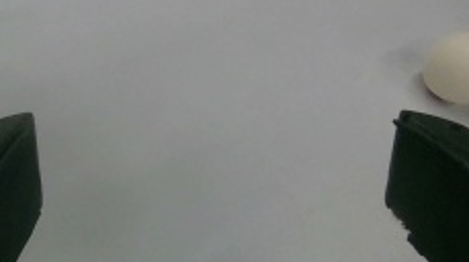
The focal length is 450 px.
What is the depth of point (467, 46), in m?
0.232
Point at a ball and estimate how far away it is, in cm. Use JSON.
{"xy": [465, 68], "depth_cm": 23.2}
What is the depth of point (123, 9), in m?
0.272
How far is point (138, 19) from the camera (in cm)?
26.8
